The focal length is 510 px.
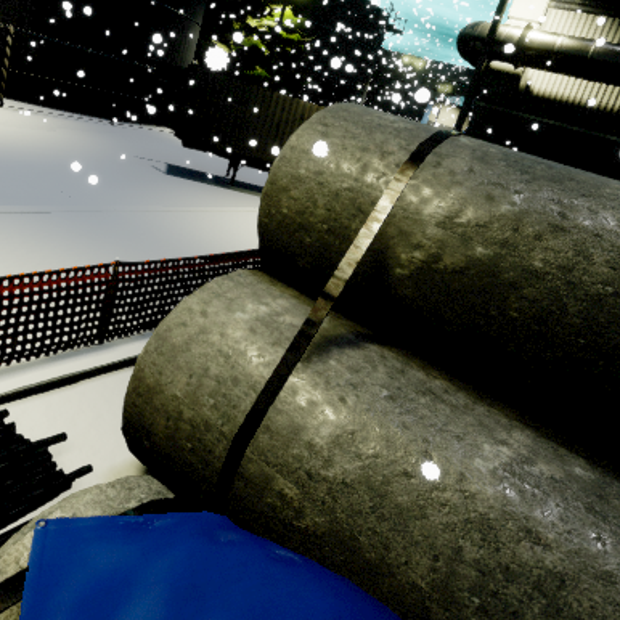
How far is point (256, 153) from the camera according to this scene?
17875 mm

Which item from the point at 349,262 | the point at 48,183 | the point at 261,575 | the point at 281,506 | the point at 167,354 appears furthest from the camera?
the point at 48,183

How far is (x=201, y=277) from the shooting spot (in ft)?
23.9

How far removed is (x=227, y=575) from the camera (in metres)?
1.67

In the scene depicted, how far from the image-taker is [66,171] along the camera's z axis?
46.4 feet

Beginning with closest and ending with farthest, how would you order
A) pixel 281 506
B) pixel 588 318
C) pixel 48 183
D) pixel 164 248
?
pixel 588 318
pixel 281 506
pixel 164 248
pixel 48 183

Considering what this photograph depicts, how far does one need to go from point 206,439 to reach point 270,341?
0.84 metres

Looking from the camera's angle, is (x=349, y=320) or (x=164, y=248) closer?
(x=349, y=320)

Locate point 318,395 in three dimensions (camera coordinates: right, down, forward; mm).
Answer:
(66, 583, 3744)

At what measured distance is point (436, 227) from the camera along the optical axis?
150 inches

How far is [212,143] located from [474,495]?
16.4 metres

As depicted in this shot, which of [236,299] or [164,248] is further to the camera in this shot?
[164,248]

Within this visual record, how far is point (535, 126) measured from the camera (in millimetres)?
8051

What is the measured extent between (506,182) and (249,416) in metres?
2.57

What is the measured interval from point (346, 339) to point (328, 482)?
1106 mm

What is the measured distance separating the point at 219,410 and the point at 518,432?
2.09 meters

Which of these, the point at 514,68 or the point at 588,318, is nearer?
the point at 588,318

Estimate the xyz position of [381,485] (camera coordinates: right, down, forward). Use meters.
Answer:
(0.45, 1.07, 3.37)

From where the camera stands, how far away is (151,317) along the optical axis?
6.86m

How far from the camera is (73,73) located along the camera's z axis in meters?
22.4

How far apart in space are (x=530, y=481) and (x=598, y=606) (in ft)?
2.14

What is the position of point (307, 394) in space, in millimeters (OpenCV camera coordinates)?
(-14, 575, 3766)

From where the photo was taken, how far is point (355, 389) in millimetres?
3751
